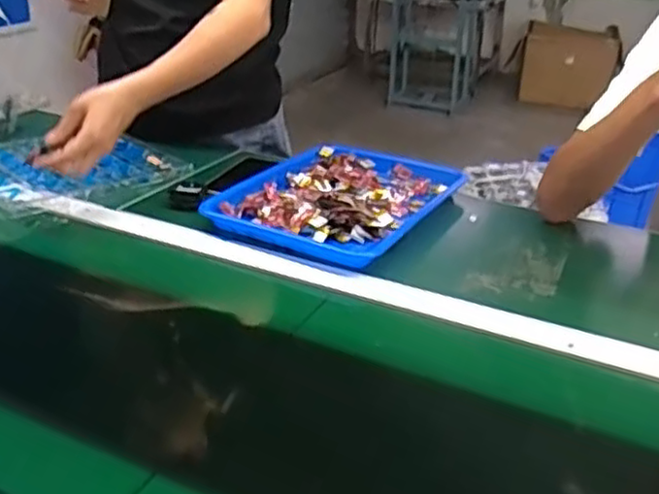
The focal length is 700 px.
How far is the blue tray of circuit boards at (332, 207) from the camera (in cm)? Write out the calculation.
Opposite edges: (199, 212), (464, 176)
Physical size ≈ 35.8 cm
Size in the image = √((464 - 199)² + (212 - 176)²) = 267 px
Depth = focal length × physical size / size in the image = 700 × 35.8 / 267 = 93.9 cm
